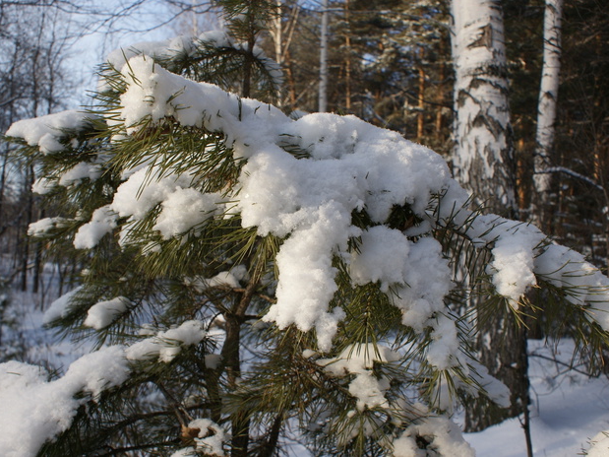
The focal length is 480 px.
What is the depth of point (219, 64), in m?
1.06
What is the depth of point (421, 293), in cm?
53.4
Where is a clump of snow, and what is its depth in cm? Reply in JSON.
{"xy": [48, 129], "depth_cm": 83.7}
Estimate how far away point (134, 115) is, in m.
0.51
